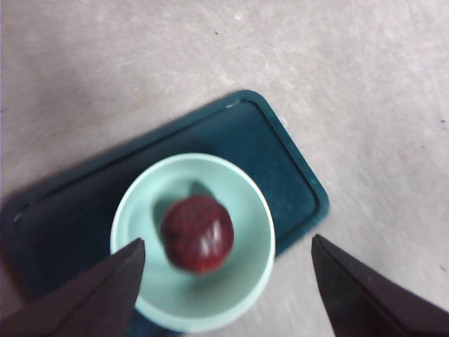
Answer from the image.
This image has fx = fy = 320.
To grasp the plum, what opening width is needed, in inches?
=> 2.2
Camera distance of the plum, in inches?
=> 9.3
